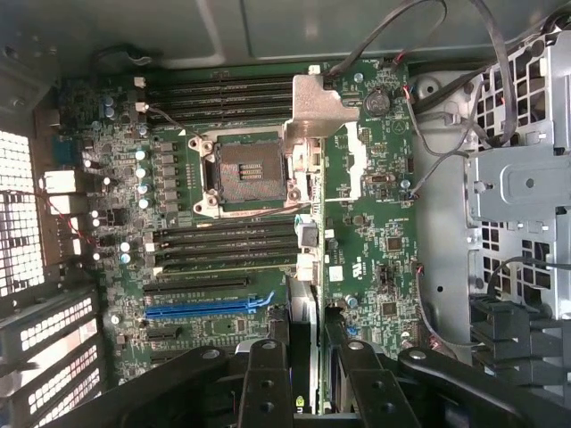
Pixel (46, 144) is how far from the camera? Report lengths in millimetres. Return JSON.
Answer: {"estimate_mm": 283}
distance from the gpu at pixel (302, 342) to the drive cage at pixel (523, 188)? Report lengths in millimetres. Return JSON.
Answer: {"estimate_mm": 192}
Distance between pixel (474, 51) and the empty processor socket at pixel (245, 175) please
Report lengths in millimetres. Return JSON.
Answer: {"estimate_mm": 227}
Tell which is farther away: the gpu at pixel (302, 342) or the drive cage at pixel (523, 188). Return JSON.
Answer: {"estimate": "drive cage"}
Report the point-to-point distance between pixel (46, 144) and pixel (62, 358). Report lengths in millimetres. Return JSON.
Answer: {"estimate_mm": 168}
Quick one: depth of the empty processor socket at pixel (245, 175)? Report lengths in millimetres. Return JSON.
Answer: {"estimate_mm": 304}
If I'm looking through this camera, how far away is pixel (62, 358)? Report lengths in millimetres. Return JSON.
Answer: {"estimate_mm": 255}
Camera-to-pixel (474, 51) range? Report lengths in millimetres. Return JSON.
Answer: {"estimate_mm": 304}
